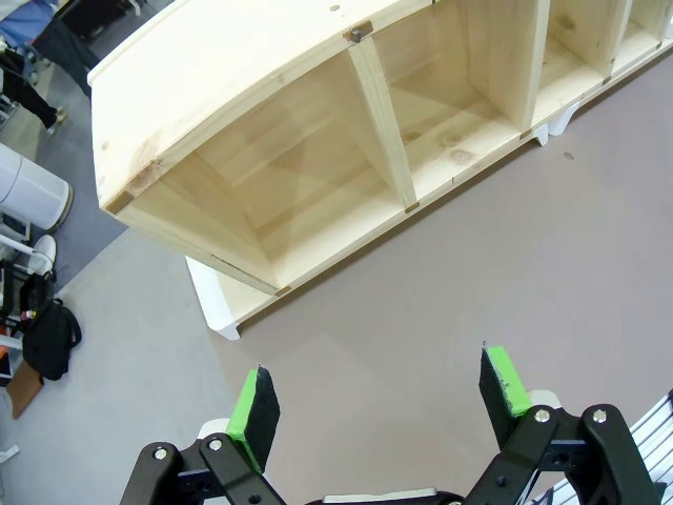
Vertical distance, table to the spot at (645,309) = 0.000 m.
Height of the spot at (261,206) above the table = 0.068 m.
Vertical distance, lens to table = 0.485 m.
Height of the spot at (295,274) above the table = 0.066 m.
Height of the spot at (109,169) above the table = 0.339 m.
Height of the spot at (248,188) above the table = 0.069 m.
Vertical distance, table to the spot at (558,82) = 0.069 m.
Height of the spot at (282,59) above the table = 0.337 m.
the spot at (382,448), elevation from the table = 0.000 m.
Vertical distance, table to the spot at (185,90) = 0.338 m.
